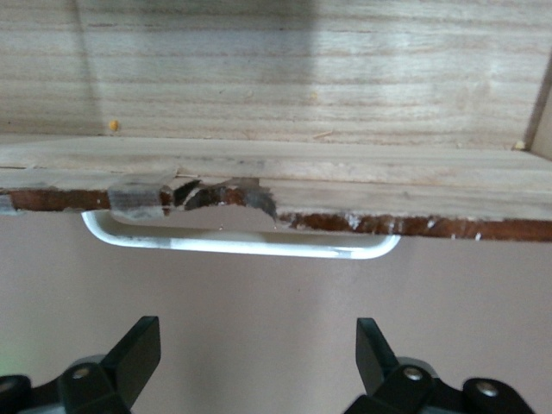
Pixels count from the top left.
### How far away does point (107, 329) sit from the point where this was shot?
0.390 metres

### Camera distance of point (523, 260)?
0.328 metres

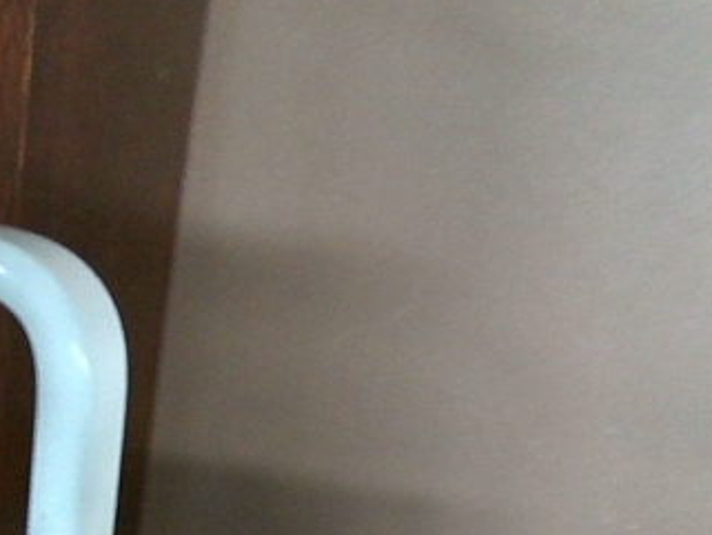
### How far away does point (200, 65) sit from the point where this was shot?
0.262 metres

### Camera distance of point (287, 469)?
0.264 metres

